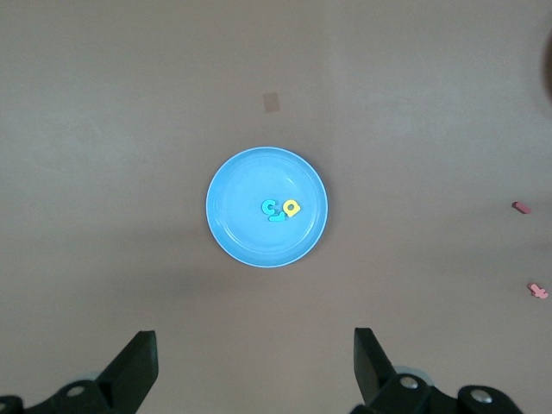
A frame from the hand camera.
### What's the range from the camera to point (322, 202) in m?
0.542 metres

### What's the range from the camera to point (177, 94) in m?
0.542 metres

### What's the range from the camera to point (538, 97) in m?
0.523 metres

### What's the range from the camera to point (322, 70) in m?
0.529 metres

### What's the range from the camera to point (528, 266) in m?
0.560 metres

